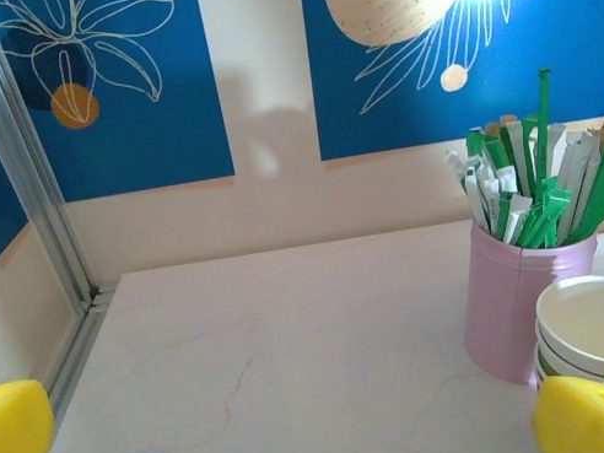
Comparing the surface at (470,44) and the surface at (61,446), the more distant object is the surface at (470,44).
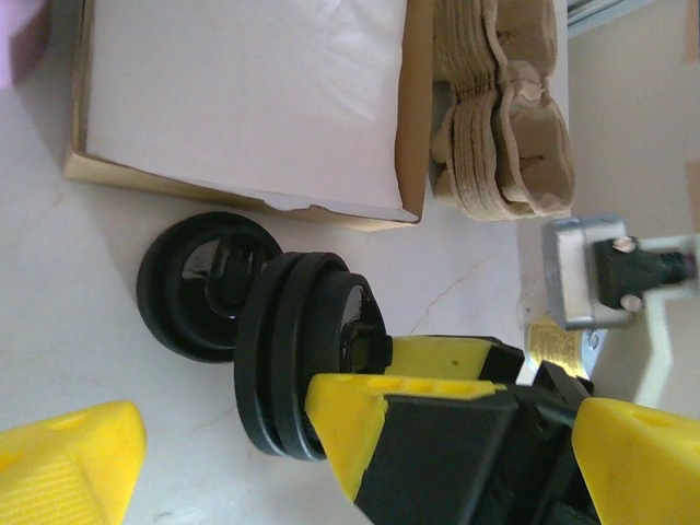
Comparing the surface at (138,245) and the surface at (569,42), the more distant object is the surface at (569,42).
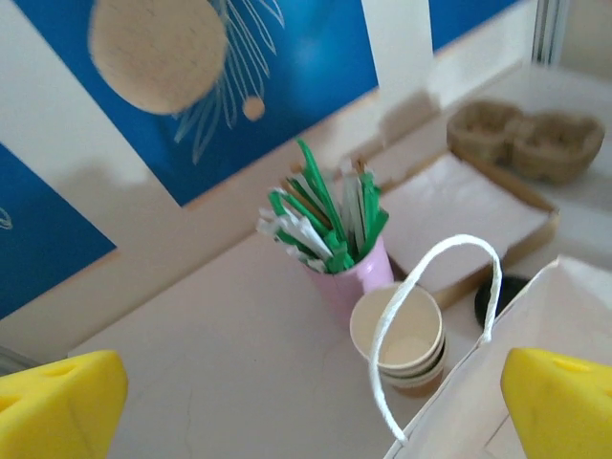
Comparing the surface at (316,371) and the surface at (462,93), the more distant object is the surface at (462,93).
